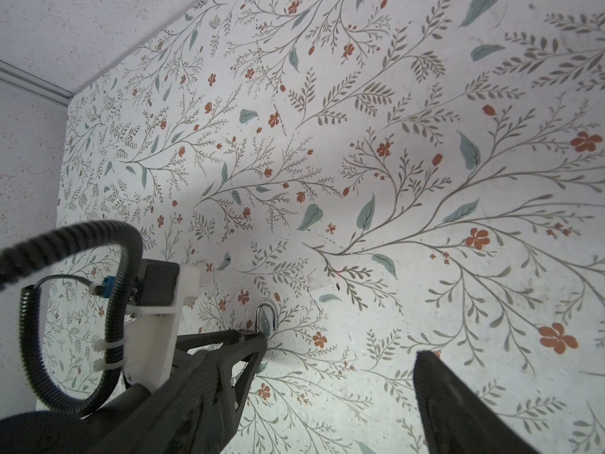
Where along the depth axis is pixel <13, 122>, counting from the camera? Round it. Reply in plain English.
Pixel <13, 122> sits 62cm from the camera.

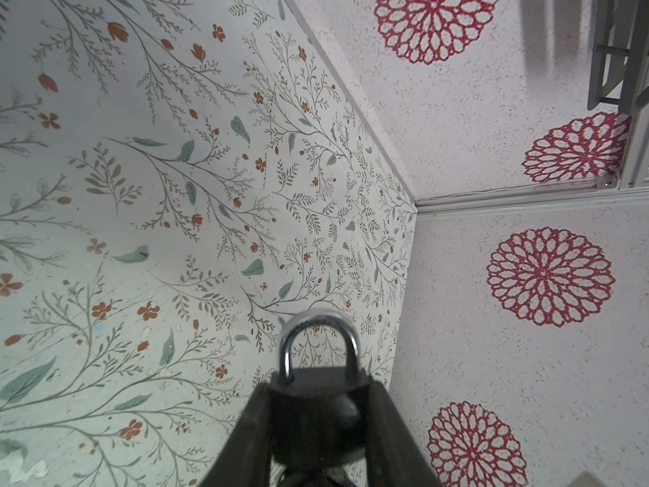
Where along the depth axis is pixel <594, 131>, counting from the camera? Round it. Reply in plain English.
Pixel <594, 131> sits 49cm from the camera.

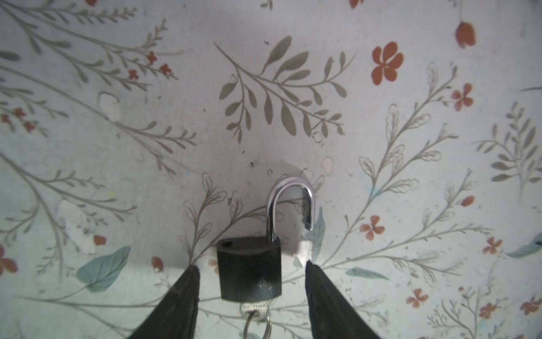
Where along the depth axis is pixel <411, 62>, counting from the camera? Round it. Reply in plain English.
Pixel <411, 62> sits 9cm from the camera.

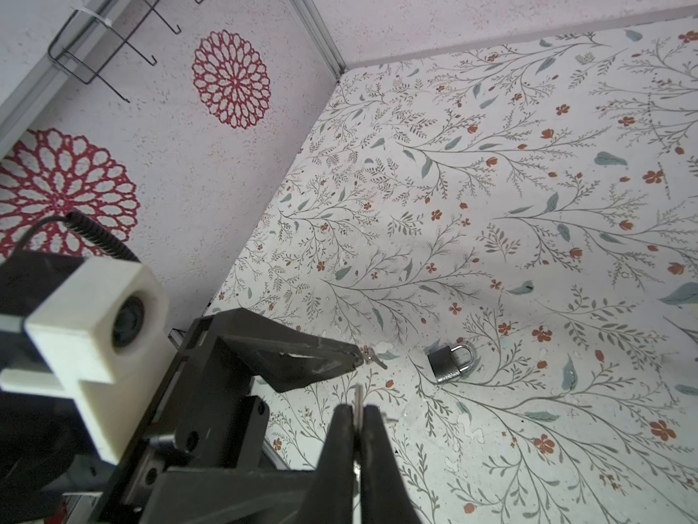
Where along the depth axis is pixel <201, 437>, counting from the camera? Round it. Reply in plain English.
Pixel <201, 437> sits 14cm from the camera.

